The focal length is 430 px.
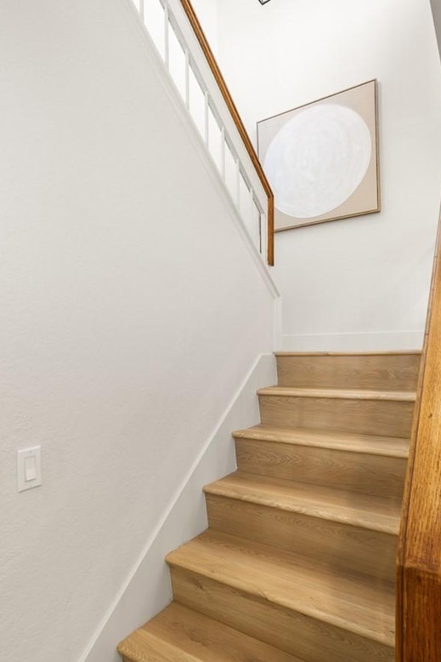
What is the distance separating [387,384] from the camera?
221 cm

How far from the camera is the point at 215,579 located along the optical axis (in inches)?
59.5

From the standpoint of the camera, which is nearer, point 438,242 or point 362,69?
point 438,242

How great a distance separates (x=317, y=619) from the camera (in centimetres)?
129

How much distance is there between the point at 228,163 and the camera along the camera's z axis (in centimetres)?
317

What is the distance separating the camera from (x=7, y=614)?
3.71ft

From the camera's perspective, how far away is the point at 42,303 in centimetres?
127

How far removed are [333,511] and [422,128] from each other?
8.33 ft

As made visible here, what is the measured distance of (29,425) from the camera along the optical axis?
1.21 m

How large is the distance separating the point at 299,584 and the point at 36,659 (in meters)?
0.83

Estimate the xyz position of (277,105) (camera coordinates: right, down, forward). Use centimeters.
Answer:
(45, -177, 344)

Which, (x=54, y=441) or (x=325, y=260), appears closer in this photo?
(x=54, y=441)

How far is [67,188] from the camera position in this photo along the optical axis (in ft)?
4.52

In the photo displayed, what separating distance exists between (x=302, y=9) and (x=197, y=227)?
2.48 meters

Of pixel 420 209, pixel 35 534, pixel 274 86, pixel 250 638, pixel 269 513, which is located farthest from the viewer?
pixel 274 86

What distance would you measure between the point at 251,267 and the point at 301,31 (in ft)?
7.05

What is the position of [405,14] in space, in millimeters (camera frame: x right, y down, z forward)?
(1236, -2111, 2959)

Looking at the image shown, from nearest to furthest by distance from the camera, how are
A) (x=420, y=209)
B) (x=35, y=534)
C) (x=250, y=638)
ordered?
(x=35, y=534)
(x=250, y=638)
(x=420, y=209)

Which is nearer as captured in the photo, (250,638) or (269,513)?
(250,638)

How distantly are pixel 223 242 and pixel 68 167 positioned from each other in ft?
3.18

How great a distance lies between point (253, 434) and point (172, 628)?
85 centimetres

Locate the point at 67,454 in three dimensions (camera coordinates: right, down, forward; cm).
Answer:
(-48, 39, 133)

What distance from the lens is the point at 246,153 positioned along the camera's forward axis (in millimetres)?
2614
